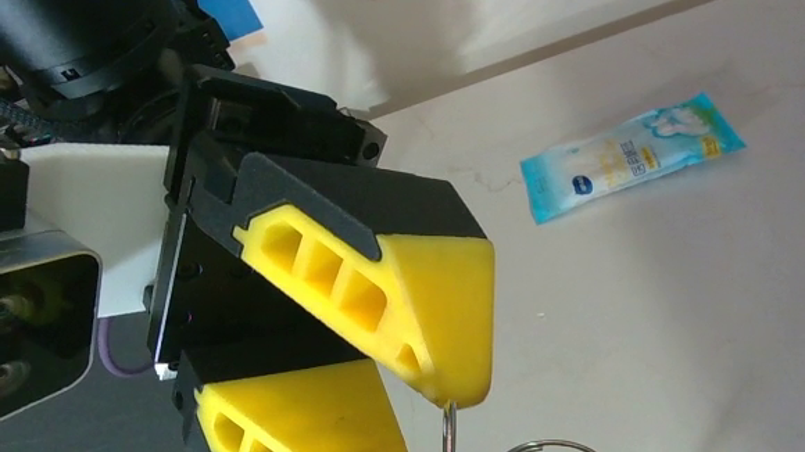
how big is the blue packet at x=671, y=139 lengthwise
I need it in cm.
Best guess, 17.6cm.
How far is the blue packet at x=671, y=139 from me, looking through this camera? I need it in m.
Looks like 0.459m.
